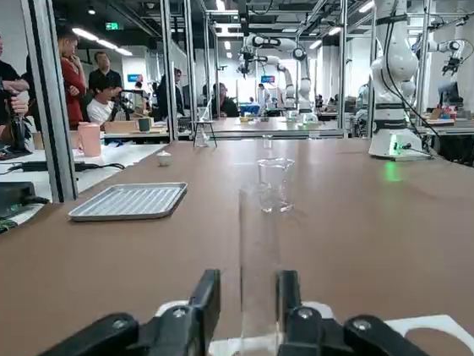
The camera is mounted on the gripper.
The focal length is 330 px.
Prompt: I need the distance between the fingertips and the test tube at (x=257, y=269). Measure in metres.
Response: The distance separating the test tube at (x=257, y=269) from the fingertips is 0.031 metres.

